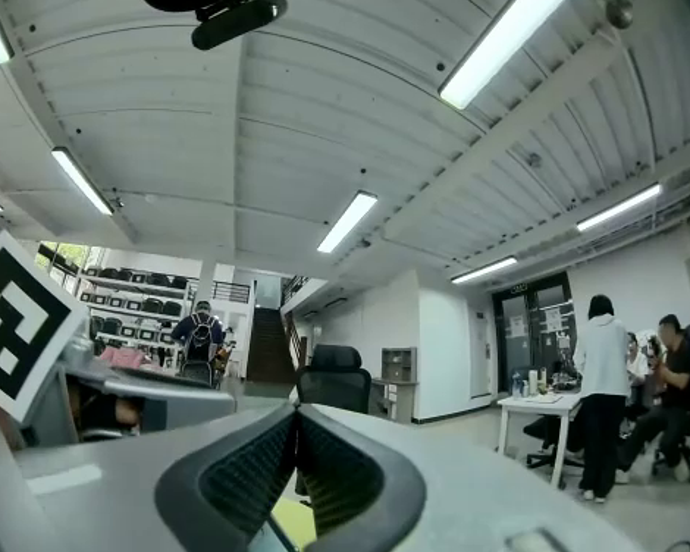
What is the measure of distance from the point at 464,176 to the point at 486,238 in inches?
68.53

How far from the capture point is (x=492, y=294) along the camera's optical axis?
5.07 meters

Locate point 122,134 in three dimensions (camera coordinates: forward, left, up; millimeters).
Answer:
(1258, 1955, 1407)

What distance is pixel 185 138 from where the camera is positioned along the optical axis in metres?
1.53

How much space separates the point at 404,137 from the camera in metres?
1.77

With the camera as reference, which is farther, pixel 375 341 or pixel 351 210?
pixel 375 341

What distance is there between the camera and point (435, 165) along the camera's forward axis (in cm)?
204.3

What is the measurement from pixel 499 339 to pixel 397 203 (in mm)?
4194

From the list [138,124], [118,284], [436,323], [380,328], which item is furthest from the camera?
[380,328]

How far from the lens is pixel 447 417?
3426 millimetres

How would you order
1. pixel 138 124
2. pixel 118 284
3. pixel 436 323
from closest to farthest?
pixel 138 124 → pixel 118 284 → pixel 436 323

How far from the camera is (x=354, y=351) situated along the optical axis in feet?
4.66

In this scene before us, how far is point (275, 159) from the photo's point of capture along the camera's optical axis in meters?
1.94

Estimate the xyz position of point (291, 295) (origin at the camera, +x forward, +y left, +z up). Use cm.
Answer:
(490.3, 120.1, -44.2)

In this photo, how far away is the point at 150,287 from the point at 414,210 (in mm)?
3704

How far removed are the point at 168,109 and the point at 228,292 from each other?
12.995 feet

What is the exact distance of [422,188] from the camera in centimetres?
235.6

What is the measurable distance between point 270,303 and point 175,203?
9.855ft

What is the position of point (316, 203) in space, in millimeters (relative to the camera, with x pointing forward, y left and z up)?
(2589, 322, 867)

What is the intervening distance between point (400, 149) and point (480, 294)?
4.22m

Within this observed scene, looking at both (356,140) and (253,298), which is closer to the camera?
(356,140)

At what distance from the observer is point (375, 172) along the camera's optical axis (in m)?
2.16

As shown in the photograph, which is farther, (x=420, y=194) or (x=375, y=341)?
(x=375, y=341)
